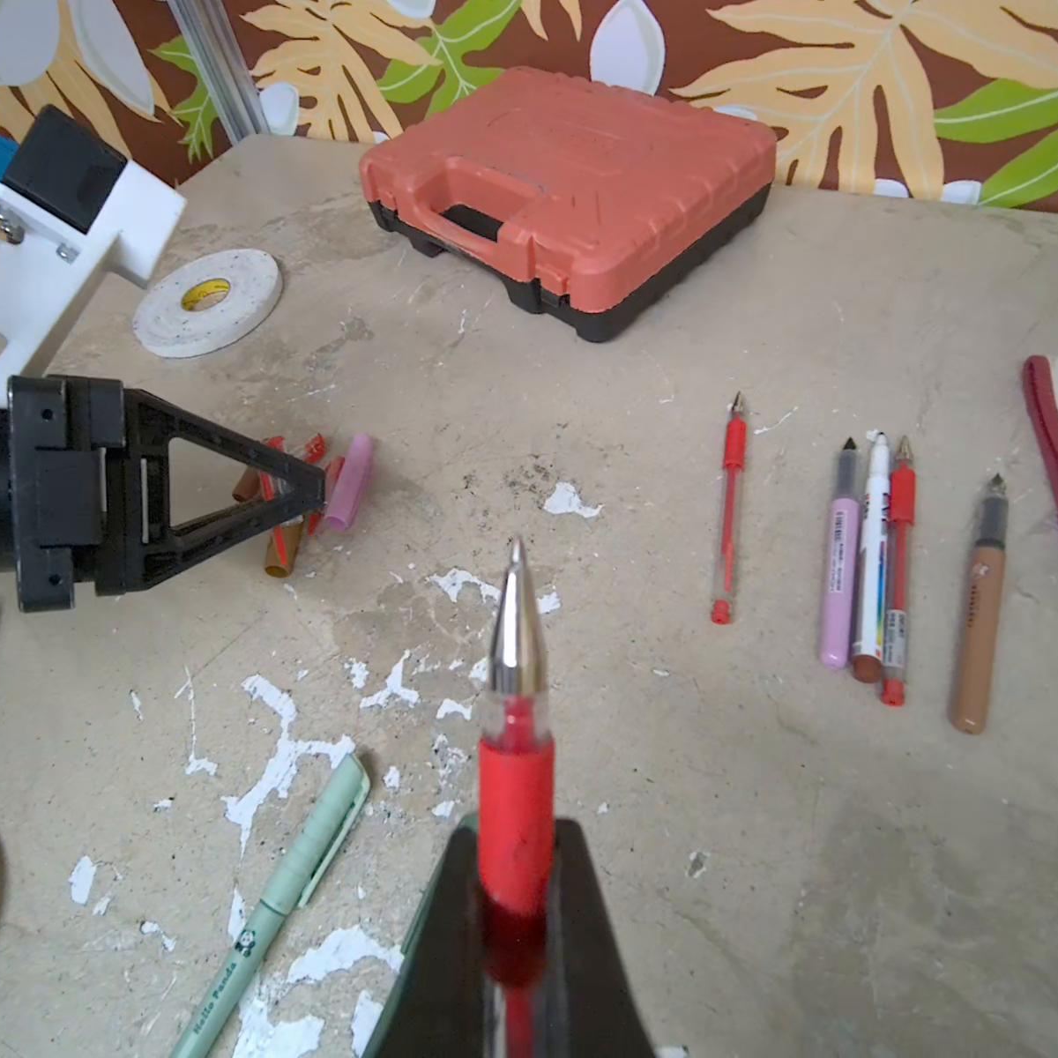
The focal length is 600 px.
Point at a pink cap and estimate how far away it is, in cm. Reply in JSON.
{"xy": [355, 472], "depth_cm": 34.1}
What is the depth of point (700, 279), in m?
0.409
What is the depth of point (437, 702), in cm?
27.2
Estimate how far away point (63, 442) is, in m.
0.172
